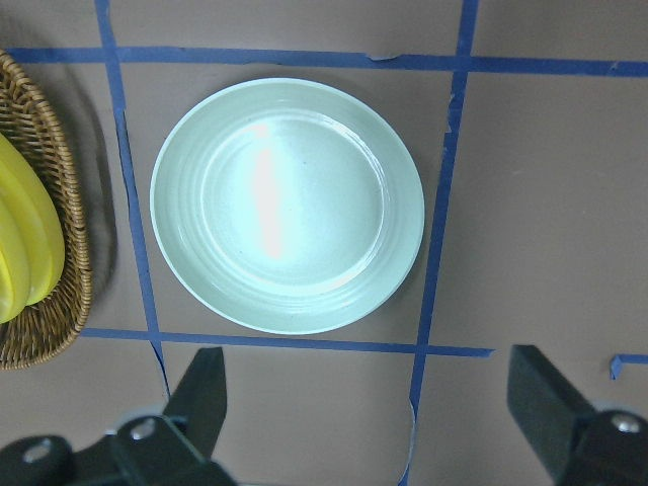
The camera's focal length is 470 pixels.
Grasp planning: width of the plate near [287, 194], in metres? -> 0.194 m
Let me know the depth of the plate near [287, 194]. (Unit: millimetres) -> 353 mm
